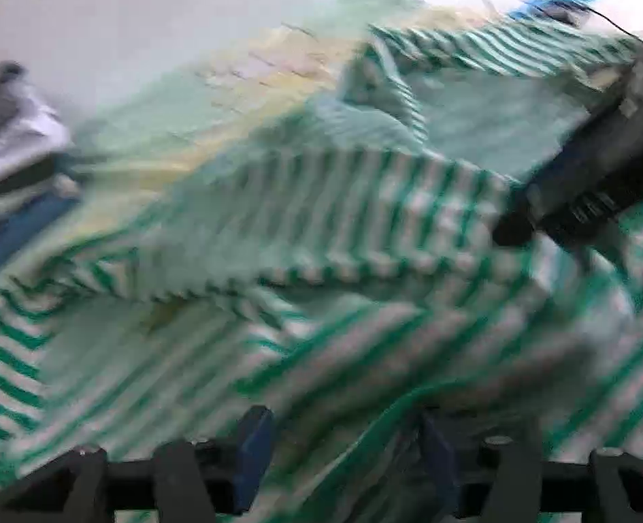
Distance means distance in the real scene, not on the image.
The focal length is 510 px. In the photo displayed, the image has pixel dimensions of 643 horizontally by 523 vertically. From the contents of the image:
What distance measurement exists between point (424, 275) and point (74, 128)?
1.841 ft

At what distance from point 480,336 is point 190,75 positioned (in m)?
0.56

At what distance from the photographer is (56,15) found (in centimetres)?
52.3

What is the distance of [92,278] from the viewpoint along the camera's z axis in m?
0.33

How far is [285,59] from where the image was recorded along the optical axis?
575mm

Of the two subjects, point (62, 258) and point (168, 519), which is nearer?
point (168, 519)

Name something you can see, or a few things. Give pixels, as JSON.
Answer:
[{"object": "green-and-white striped shirt", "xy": [404, 333]}]

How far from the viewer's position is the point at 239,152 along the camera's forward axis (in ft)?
1.21

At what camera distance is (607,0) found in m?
0.82

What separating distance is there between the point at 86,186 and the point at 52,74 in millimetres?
196

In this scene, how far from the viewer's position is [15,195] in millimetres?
423

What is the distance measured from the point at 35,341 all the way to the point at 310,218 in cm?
21.9

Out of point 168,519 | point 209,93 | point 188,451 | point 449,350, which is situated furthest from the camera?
point 209,93

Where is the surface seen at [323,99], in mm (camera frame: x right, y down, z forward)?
(1, -126, 382)

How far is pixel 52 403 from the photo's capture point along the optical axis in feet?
0.93

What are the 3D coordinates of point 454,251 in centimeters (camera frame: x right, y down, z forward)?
(6.3, -0.5, 23.7)

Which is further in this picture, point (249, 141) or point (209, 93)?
point (209, 93)

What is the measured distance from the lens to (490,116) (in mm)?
361
